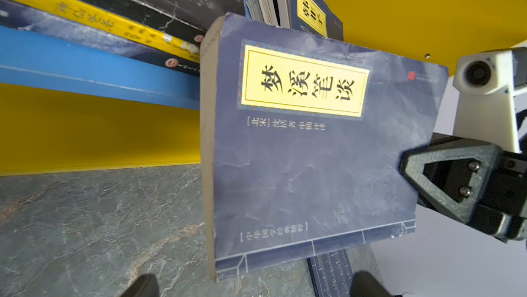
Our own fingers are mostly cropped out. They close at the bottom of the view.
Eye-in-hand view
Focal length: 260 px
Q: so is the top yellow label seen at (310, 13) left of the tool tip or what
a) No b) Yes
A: a
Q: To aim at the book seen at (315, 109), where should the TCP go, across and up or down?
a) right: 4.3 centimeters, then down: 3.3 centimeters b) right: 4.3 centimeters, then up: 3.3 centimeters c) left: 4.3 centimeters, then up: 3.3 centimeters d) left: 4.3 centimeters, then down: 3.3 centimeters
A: b
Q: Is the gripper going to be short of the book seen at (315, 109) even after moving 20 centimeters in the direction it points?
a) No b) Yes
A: a
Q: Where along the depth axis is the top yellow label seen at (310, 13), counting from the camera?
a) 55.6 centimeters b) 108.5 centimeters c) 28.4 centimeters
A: c
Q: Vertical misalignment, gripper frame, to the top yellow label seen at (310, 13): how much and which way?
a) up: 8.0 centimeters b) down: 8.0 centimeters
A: a
